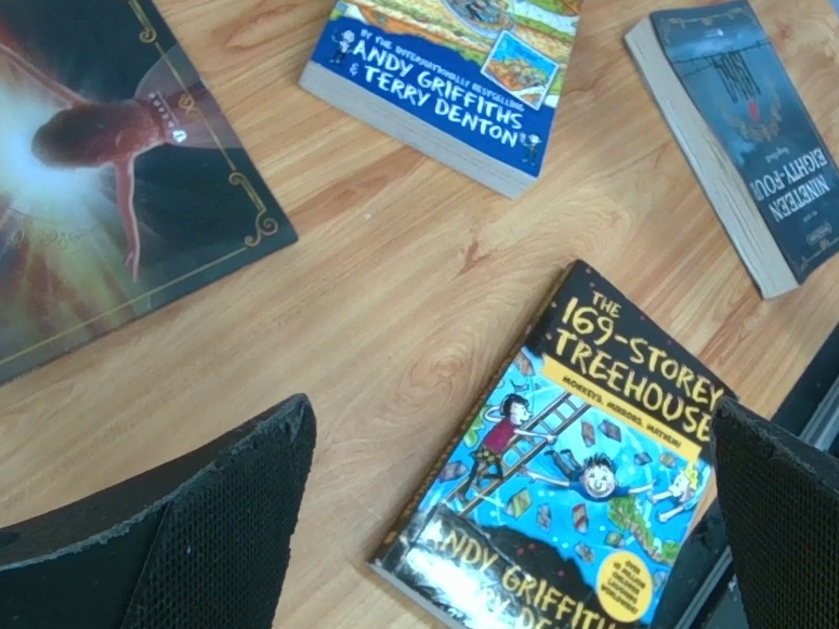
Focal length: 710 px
| end effector lateral offset to the blue cartoon-cover book at x=560, y=502 | right 2.2 cm |
| TCP approach offset of the blue cartoon-cover book at x=560, y=502 | 7.3 cm |
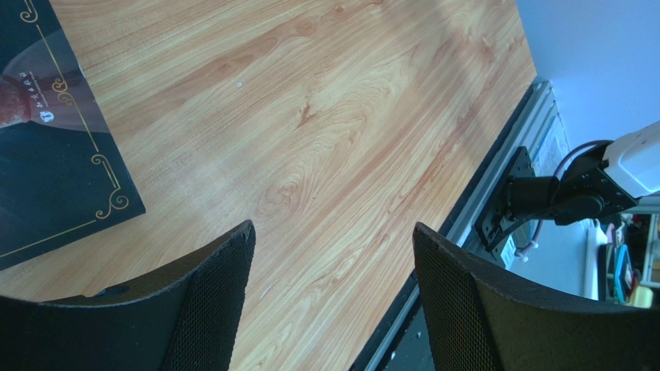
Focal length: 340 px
| end effector lateral offset to the navy book | left 13.6 cm |
| TCP approach offset of the navy book | 2.4 cm |
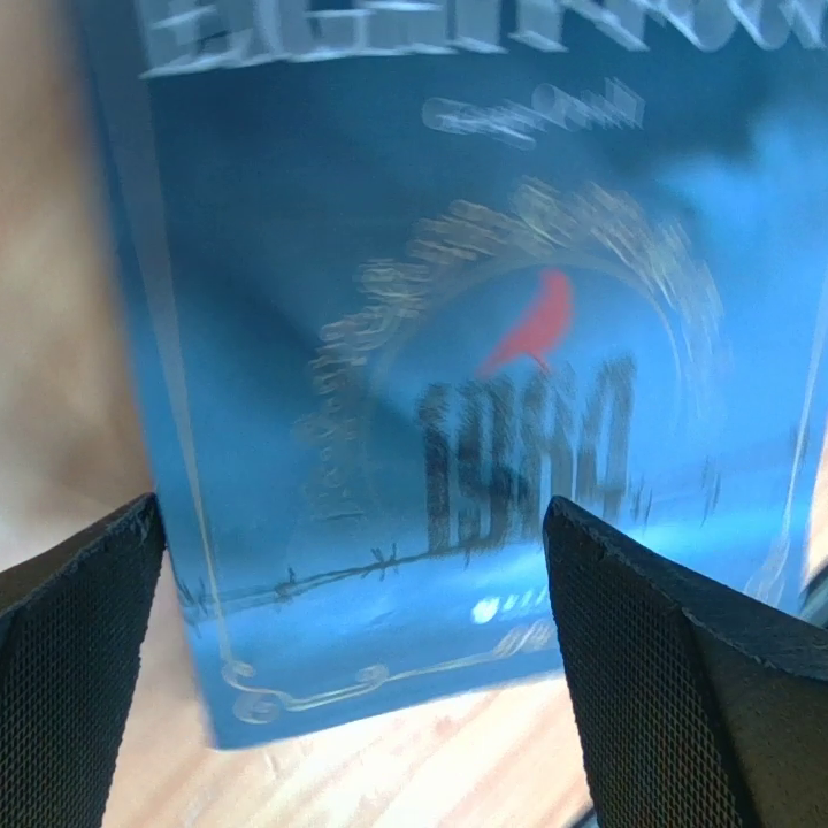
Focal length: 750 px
| end effector lateral offset to the blue cartoon-cover book | right 2.4 cm |
| TCP approach offset of the blue cartoon-cover book | 3.1 cm |
